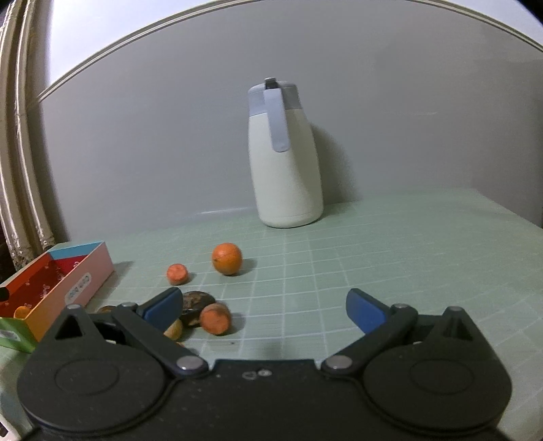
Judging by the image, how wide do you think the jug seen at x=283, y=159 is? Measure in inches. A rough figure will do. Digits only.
5
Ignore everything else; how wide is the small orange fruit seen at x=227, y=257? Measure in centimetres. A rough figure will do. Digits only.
4
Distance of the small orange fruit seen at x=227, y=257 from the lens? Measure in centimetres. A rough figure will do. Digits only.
32
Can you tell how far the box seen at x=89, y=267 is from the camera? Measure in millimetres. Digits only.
327
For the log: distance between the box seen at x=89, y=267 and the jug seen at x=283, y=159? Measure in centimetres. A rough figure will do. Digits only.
37
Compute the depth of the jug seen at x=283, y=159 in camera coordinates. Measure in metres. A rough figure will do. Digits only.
0.41
